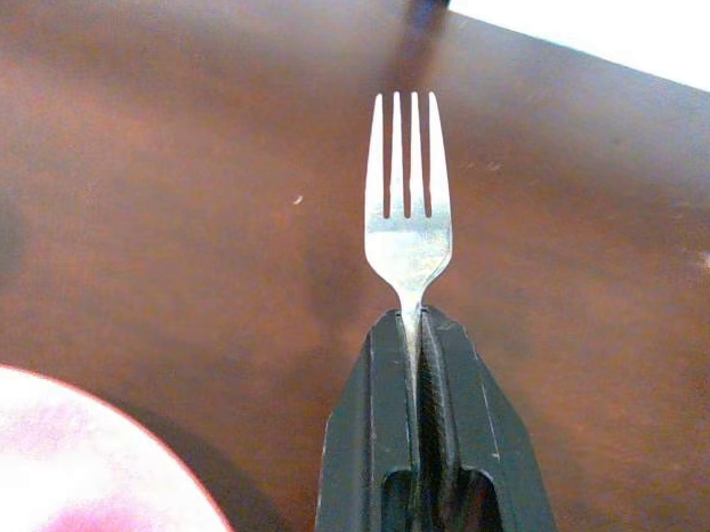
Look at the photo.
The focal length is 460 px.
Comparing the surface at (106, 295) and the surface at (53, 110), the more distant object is the surface at (53, 110).
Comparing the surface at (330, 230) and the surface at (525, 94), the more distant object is the surface at (525, 94).
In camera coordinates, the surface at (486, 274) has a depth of twenty-four centimetres.
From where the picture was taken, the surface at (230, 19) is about thirty-six centimetres away.
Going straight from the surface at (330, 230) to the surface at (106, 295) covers eleven centimetres.
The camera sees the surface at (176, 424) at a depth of eighteen centimetres.
